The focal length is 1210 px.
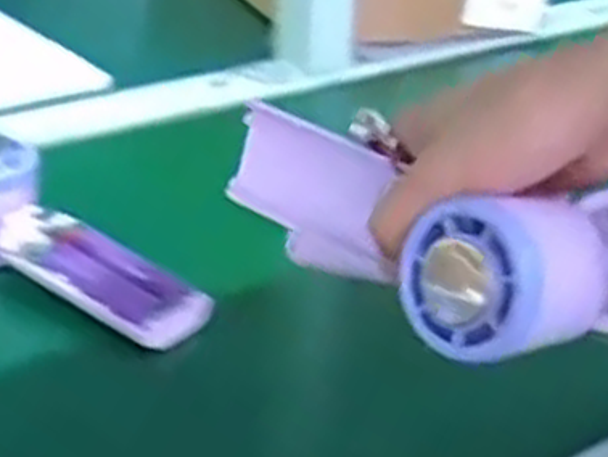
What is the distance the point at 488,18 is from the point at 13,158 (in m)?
0.459

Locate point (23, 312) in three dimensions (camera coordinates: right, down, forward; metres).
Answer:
(-0.139, 0.042, 0.609)

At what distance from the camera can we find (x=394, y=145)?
46.7cm

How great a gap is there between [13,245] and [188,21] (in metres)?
0.508

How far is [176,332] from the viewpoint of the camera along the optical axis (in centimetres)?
55.5

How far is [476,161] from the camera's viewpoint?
1.440 feet

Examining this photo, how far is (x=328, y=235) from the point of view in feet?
1.576

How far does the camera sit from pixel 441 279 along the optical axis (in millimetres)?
417

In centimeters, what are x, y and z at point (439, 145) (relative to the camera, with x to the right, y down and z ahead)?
(4.9, -3.0, 43.6)

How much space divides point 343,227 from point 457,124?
0.224 ft

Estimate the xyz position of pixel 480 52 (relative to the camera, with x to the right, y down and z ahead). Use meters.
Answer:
(0.137, -0.137, 0.939)

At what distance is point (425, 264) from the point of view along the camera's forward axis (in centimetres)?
42.0

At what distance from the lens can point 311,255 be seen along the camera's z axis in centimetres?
49.6

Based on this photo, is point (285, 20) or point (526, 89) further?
point (285, 20)

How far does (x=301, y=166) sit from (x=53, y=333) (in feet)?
0.605

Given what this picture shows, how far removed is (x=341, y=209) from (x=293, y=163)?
30 mm

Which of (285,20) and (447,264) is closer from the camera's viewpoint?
(447,264)

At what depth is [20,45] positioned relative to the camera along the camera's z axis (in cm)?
86.1

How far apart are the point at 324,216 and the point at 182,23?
2.016ft

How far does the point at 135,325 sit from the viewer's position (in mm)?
551
